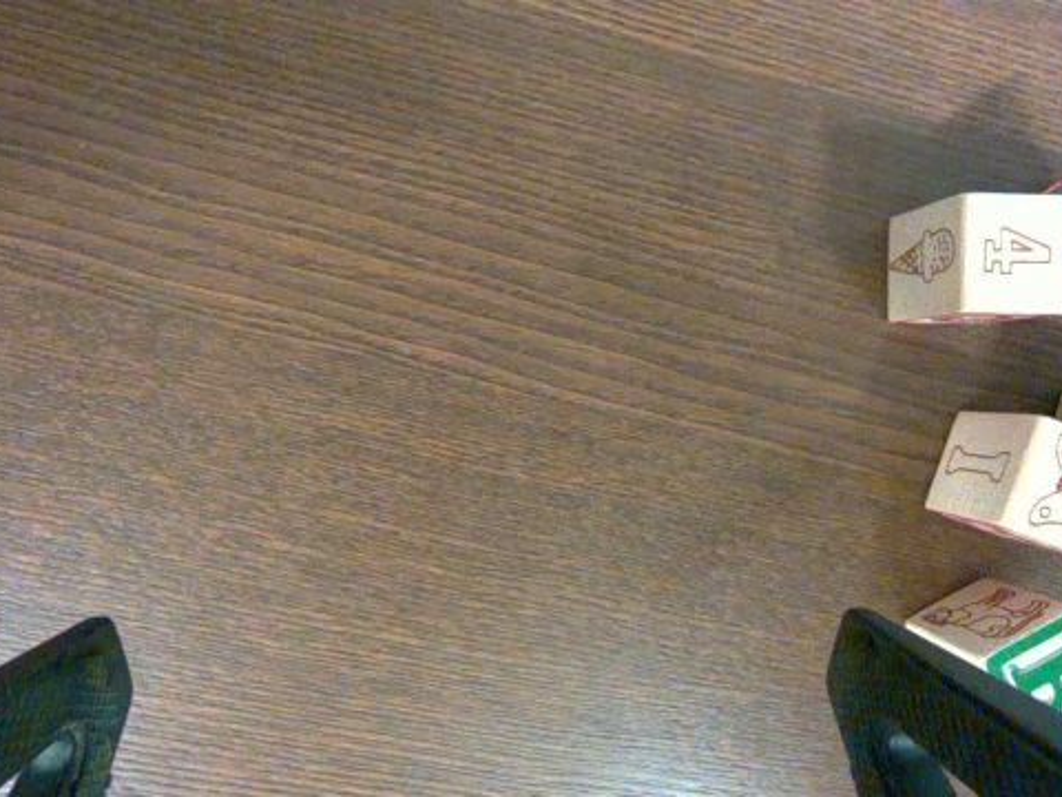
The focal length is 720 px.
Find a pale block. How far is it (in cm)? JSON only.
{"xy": [976, 268], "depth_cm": 17.9}
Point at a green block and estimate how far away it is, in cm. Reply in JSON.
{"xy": [1049, 665], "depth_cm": 18.2}
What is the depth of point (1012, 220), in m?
0.18
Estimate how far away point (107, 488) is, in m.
0.19
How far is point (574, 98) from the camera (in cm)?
20.1
